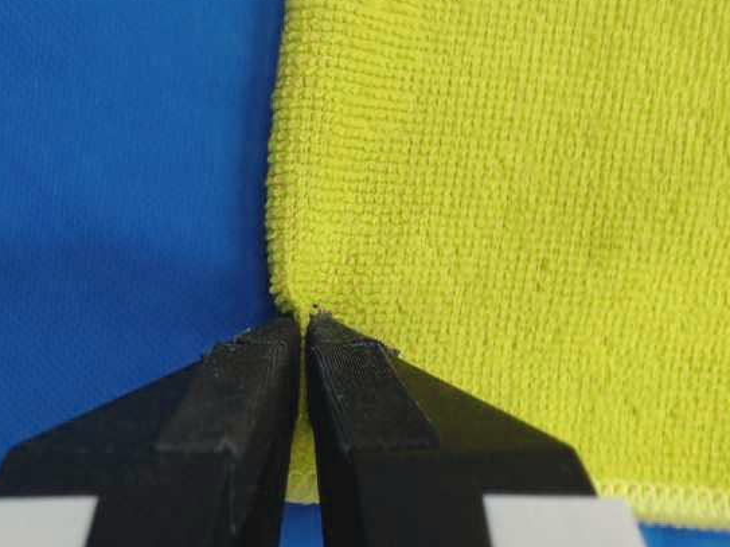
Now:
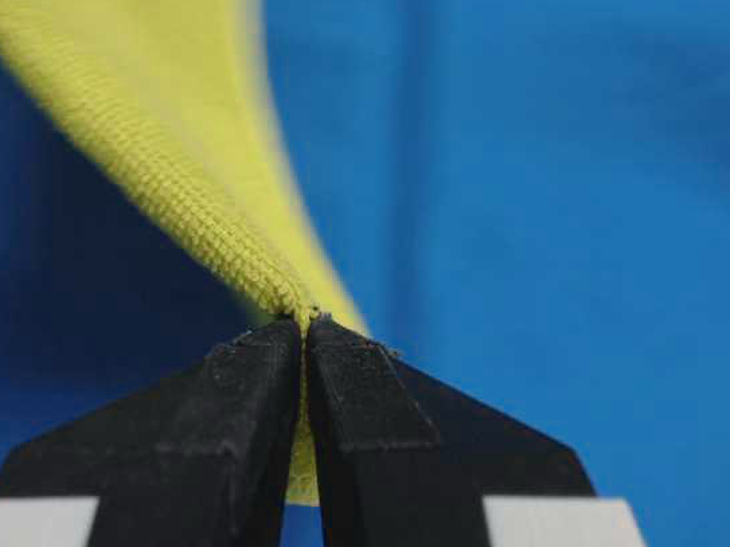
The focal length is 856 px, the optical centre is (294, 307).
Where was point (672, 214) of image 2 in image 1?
out of view
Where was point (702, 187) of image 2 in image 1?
out of view
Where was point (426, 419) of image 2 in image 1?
on the gripper
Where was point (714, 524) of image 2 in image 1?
out of view
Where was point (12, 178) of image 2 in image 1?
out of view
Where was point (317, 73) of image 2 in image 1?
out of view
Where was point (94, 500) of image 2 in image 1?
on the gripper
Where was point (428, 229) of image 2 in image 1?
out of view
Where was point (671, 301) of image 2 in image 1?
out of view
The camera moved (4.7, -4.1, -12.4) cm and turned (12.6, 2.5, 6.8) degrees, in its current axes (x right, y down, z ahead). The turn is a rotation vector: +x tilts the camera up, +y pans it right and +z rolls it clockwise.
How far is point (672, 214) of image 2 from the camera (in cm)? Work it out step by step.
Same point in image 1: out of view, so can't triangulate
Depth by eye ≈ 29.7 cm
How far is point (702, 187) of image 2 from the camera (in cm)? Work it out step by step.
Same point in image 1: out of view, so can't triangulate
Depth by eye ≈ 29.8 cm
